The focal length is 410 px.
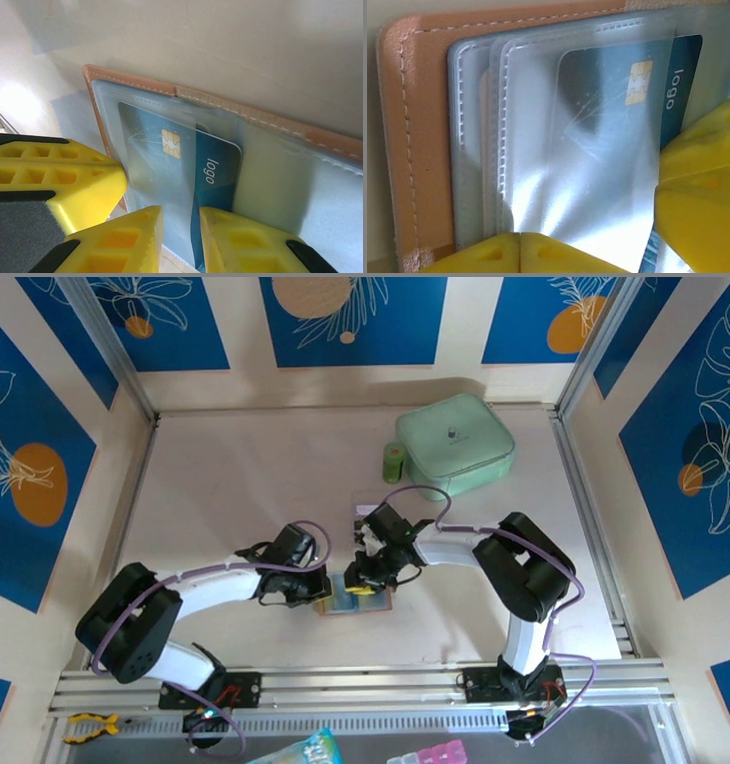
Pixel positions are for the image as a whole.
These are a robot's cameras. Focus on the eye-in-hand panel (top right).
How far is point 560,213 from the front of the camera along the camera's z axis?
106mm

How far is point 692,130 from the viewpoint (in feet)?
0.415

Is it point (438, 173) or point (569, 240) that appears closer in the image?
point (438, 173)

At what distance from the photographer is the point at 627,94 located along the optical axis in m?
0.103

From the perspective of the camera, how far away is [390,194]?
0.273ft

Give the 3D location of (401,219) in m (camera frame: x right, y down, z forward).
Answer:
(-0.030, 0.017, 0.082)

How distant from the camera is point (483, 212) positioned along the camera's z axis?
0.297 feet

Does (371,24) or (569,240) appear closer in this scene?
(371,24)

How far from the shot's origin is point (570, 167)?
10.1 cm

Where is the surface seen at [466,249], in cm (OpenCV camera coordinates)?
(-1.7, 2.3, 8.3)

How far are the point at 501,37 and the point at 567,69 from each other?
1.8 centimetres

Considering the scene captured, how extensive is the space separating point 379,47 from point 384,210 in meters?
0.036

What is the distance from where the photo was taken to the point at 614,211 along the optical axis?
0.120 m

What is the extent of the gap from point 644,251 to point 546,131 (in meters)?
0.070

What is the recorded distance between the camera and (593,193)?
0.364 ft

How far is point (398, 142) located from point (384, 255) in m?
0.030

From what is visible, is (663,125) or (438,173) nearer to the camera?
(438,173)
